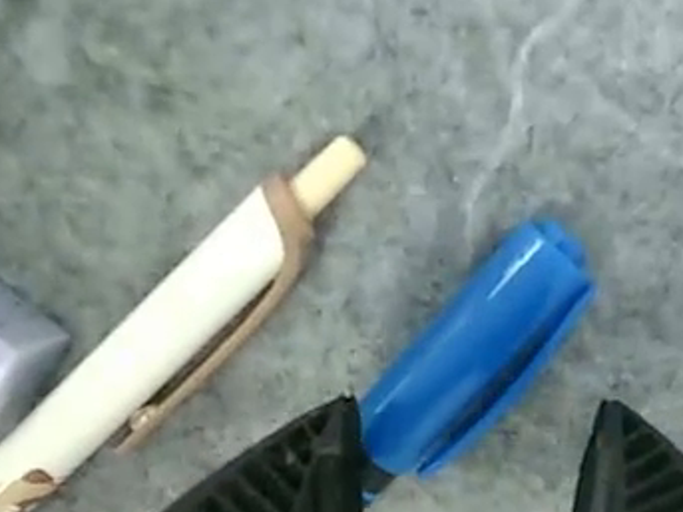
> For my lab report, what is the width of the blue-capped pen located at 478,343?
1.6 centimetres
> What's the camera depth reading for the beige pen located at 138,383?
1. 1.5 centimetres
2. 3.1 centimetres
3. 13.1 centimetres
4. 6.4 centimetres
3.
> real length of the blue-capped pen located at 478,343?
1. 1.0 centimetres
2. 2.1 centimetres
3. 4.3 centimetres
3.
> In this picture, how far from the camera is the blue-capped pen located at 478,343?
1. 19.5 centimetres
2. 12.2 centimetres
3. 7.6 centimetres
2.
